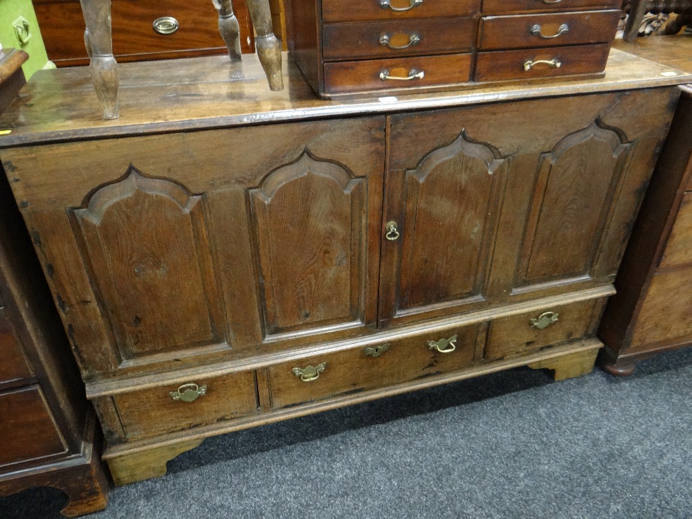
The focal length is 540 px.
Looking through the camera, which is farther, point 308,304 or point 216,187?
point 308,304

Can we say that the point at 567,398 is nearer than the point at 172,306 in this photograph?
No

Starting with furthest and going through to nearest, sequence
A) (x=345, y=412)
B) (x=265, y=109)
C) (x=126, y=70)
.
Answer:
(x=345, y=412) → (x=126, y=70) → (x=265, y=109)

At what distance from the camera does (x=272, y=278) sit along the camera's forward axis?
52.6 inches

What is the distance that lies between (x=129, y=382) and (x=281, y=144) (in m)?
0.72

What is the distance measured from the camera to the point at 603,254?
63.4 inches

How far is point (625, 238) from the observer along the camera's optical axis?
160 centimetres

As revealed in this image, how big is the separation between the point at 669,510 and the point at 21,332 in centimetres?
168

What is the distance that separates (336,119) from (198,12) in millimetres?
1386

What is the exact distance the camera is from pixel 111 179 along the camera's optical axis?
110 centimetres

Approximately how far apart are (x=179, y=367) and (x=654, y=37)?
1805mm

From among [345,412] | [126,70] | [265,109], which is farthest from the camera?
[345,412]

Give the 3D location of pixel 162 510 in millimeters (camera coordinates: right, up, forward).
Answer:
(-500, -682, 1467)

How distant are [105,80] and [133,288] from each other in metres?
0.46

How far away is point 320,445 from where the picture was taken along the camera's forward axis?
1.64 m

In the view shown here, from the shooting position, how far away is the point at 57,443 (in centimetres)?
133

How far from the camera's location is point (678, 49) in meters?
1.62

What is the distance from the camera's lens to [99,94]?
1050mm

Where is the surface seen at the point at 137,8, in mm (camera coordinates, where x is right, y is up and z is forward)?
(-832, 1001, 2152)

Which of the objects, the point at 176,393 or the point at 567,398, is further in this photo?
the point at 567,398

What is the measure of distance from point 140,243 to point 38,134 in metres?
0.29

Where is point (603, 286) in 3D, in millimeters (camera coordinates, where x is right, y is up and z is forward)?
(803, -83, 1685)

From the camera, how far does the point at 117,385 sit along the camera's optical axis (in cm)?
135
